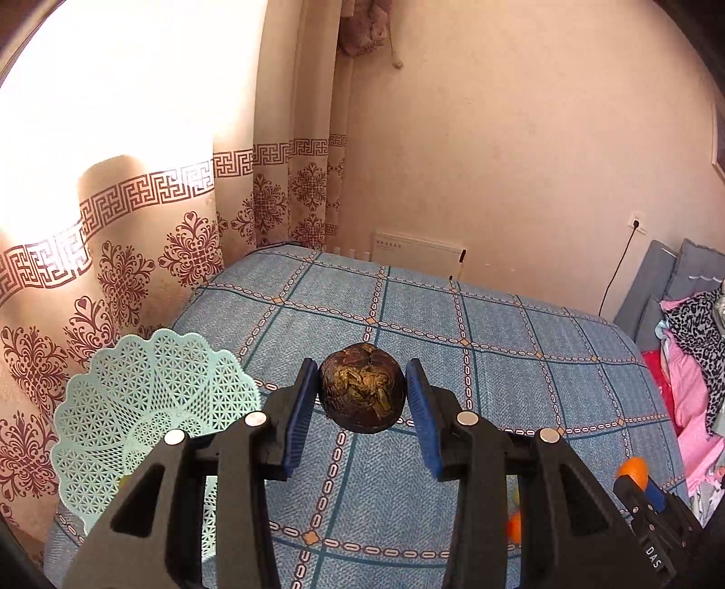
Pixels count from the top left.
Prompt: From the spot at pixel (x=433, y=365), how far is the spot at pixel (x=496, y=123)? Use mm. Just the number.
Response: 1061

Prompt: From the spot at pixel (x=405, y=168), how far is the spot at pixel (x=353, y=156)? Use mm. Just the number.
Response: 221

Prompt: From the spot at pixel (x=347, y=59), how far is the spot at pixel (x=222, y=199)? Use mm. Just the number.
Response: 821

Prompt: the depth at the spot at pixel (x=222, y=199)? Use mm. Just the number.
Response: 453

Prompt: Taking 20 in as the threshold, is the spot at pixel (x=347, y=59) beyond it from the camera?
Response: Yes.

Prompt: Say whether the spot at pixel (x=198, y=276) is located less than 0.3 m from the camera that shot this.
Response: No.

